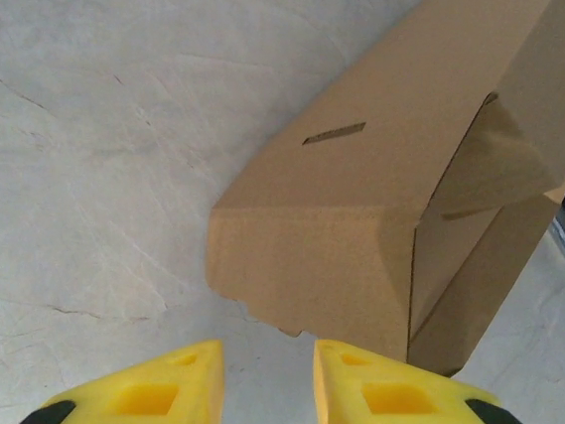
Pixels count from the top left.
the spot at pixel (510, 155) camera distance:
0.124 m
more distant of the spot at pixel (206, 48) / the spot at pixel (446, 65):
the spot at pixel (206, 48)
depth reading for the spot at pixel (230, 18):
0.240 m
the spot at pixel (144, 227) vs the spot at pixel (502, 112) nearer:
the spot at pixel (502, 112)
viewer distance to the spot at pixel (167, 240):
0.213 m
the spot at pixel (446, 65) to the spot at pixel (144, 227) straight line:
0.162 m
